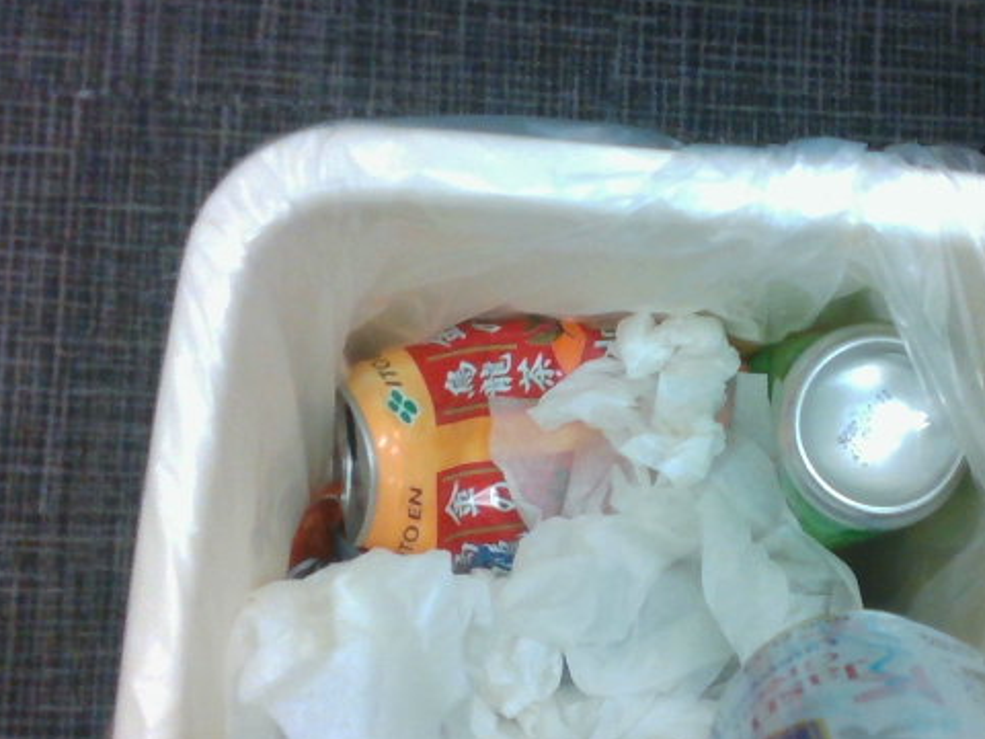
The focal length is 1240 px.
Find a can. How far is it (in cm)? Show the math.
Pixel: (873, 460)
Edge pixels: (831, 334), (890, 528)
Apparent span = √((890 − 831)² + (528 − 334)²) = 203 px
Physical span ≈ 5.3 cm
Depth = focal length × physical span / apparent span = 1240 × 5.3 / 203 = 32.4 cm
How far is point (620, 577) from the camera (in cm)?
36.4
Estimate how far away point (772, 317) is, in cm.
33.6
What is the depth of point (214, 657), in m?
0.287
